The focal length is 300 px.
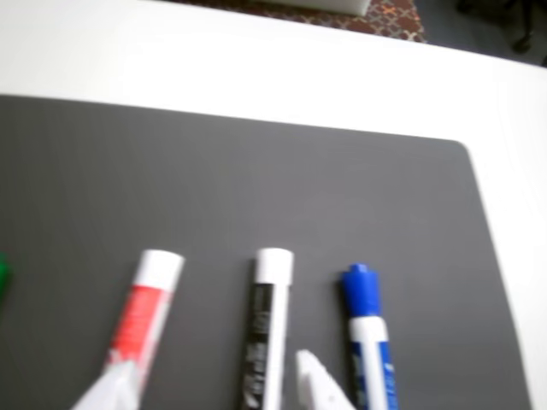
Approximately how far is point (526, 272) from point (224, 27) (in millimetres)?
290

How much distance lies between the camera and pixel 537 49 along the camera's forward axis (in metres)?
1.31

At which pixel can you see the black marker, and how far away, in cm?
(267,325), 14.4 cm

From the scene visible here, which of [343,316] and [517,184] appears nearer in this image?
[343,316]

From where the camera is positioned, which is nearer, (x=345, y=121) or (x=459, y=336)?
(x=459, y=336)

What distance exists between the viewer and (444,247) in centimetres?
19.5

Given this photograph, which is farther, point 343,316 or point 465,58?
point 465,58

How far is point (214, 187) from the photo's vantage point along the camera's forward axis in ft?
0.62

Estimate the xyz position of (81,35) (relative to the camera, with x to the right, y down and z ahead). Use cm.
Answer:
(-14.2, -13.0, 22.0)

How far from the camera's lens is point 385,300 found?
175mm

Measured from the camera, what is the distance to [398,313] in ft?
0.57

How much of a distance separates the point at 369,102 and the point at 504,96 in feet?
0.45

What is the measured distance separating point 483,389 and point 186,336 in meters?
0.17

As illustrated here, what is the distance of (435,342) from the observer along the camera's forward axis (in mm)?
170

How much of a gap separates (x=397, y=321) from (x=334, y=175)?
99mm

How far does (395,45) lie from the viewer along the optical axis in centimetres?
27.0

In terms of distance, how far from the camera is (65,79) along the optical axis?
20.3 cm

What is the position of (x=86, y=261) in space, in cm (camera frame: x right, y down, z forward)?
(-9.9, 2.8, 16.0)
